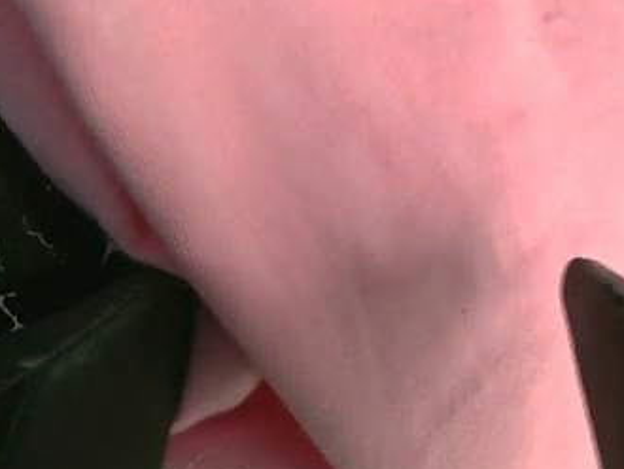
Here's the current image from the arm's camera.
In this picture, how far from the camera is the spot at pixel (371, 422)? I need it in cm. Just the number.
14.2
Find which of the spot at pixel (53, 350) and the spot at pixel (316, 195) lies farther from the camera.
spot at pixel (316, 195)
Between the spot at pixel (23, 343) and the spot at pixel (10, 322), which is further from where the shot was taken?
spot at pixel (10, 322)
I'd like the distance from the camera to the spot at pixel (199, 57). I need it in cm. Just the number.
12.8
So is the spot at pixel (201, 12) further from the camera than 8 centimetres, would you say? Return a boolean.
true
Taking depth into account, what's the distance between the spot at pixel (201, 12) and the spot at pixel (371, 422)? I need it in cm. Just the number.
8.2
